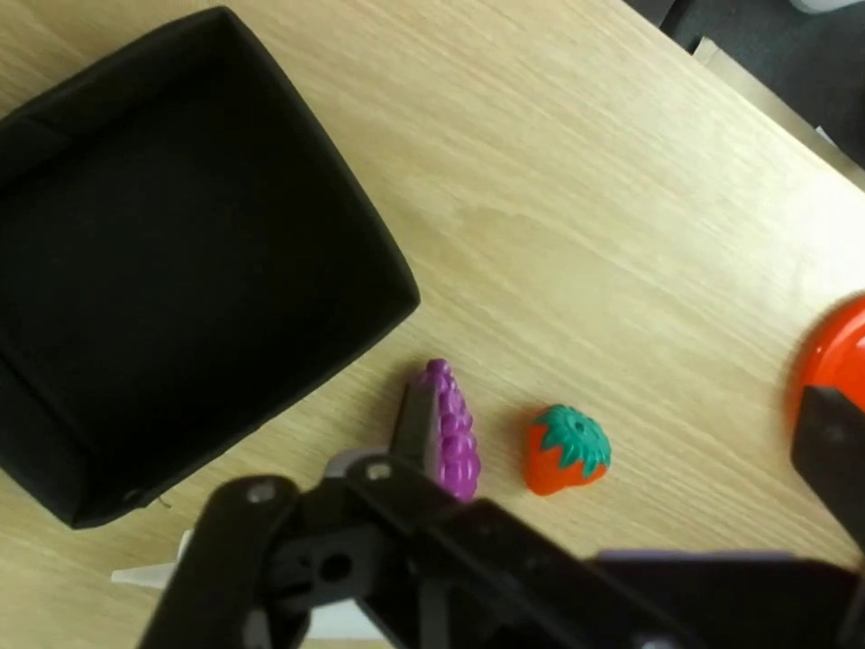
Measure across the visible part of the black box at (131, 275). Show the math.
True size ≈ 14.1 cm
Endpoints: (21, 106), (239, 441)
Apparent size = √((239 - 21)² + (441 - 106)²) = 400 px
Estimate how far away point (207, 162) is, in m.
0.298
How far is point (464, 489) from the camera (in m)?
0.319
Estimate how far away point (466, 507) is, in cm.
9.8
